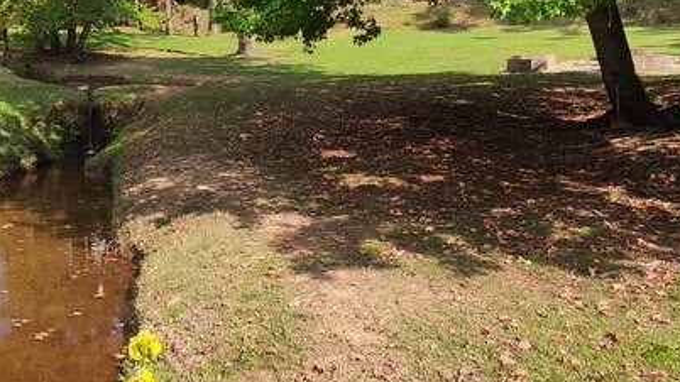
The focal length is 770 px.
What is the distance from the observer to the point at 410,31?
1718 inches

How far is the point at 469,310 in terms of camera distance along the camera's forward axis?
21.2ft

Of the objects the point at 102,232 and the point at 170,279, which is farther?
the point at 102,232

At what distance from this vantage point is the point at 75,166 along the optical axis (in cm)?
1526

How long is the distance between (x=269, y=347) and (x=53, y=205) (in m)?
7.42

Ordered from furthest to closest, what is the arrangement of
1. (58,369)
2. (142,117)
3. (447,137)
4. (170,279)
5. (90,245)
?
(142,117) > (447,137) > (90,245) > (170,279) > (58,369)

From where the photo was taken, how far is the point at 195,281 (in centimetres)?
759

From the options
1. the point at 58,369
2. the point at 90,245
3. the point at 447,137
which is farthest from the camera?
the point at 447,137

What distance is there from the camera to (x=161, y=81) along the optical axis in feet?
70.1

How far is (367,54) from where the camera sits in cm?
3033

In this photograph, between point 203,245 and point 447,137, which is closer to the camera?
point 203,245

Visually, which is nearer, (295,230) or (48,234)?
(295,230)

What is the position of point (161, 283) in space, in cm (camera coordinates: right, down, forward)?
(-183, 93, 776)

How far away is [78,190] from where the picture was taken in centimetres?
1323

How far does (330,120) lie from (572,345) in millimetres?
9871

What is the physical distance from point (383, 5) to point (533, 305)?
44631 millimetres

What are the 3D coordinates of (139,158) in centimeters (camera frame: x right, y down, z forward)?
(-357, -59, 1341)

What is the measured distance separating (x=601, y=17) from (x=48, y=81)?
16189 millimetres

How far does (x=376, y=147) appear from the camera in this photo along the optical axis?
12.6m

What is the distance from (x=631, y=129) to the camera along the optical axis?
12.2 m

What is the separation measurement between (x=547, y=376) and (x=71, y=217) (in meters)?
8.25

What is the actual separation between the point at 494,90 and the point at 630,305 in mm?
11988

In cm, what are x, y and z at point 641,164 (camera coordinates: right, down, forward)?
(393, -35, 1027)
